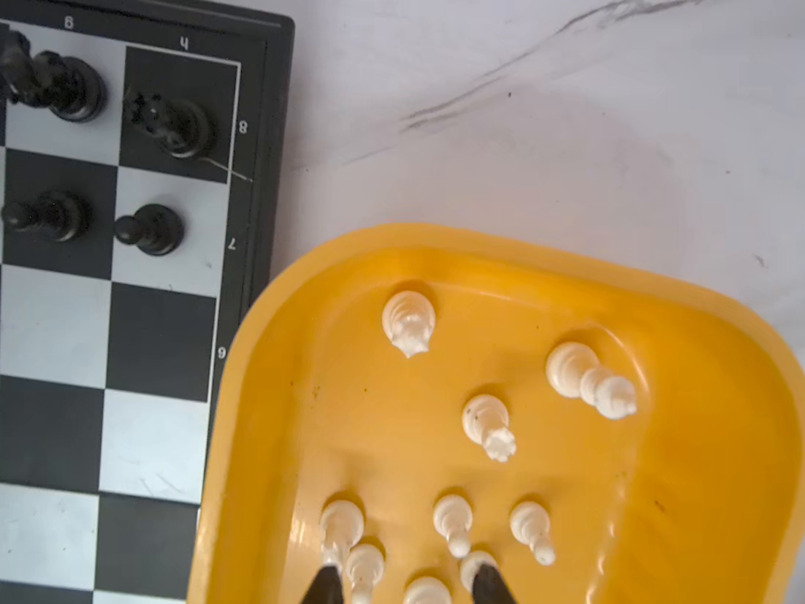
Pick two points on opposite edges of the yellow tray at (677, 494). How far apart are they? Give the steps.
Real span: about 16.3 cm
Edge pixels: (205, 486), (790, 573)
Span in pixels = sqrt((790 - 205)^2 + (573 - 486)^2) = 591 px
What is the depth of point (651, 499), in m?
0.19
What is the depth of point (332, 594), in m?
0.08
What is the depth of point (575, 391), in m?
0.18
